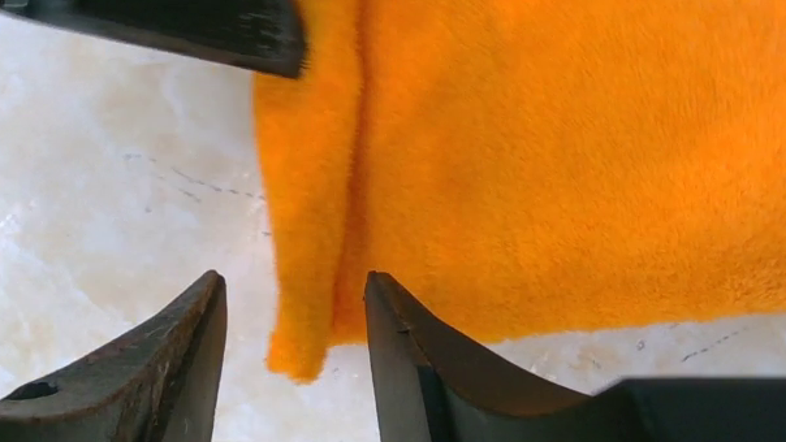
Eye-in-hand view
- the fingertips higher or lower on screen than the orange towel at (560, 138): Lower
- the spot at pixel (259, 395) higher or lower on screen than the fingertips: Lower
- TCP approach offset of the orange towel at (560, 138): 0.041 metres
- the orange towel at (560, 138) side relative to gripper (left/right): Right
